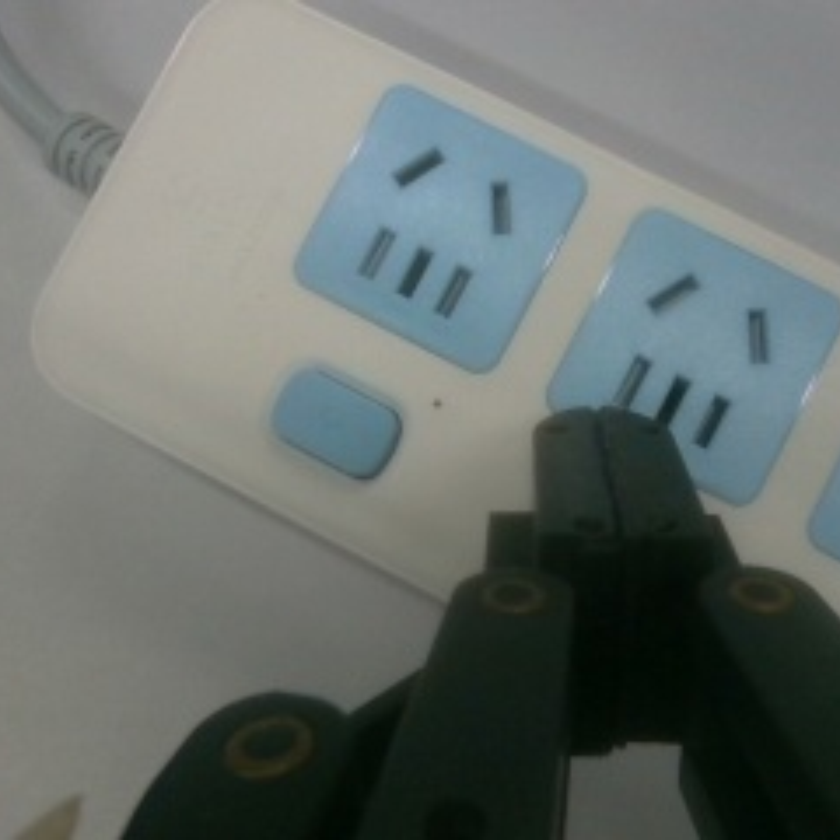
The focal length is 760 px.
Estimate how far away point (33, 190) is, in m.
0.144
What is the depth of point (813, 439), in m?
0.109
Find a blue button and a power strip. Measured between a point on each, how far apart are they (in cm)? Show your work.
Blue button: pixel (334, 421), depth ~ 11.0 cm
Power strip: pixel (313, 225), depth ~ 11.2 cm
Gap in the image plane ~ 2.9 cm
Depth gap = 11.2 - 11.0 = 0.2 cm
Distance = sqrt(gap in the image plane**2 + depth gap**2) = sqrt(2.9**2 + 0.2**2) = 2.9 cm
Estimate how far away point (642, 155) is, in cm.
14.2
